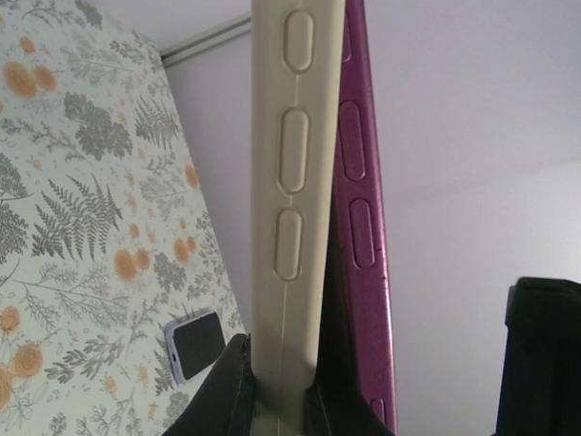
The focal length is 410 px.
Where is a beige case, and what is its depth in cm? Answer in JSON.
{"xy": [296, 5], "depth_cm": 5.1}
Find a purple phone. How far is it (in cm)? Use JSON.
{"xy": [355, 316], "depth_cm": 7.5}
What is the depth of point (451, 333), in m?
0.77
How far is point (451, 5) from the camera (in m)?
0.72
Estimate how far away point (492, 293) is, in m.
0.74
